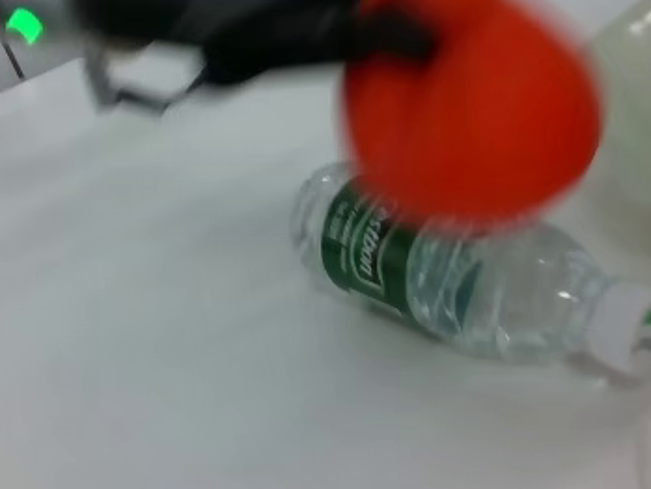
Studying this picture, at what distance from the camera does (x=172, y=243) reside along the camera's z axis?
62.1 cm

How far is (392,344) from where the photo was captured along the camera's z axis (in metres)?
0.49

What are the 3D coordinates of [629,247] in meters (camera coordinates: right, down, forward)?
(0.134, 0.001, 0.502)

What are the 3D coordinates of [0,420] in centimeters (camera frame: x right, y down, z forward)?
(-15.2, 8.3, 53.0)

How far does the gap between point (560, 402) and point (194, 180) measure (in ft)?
1.01

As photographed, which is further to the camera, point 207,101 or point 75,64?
point 75,64

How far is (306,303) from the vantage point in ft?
1.76

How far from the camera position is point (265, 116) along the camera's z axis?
0.72 m

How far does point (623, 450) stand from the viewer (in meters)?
0.41

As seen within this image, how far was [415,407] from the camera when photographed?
0.46 meters

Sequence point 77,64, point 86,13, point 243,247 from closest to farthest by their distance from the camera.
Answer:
point 86,13 < point 243,247 < point 77,64

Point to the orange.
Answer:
[469,118]

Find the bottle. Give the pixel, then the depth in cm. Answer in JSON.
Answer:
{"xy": [469, 282], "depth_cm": 44.2}

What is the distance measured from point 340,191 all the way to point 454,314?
8.2 cm

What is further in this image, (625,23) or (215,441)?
(625,23)

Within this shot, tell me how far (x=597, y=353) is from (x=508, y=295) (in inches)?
1.64

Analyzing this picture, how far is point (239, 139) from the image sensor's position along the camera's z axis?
70.1cm

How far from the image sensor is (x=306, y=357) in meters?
0.50

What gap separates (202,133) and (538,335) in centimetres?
35.0
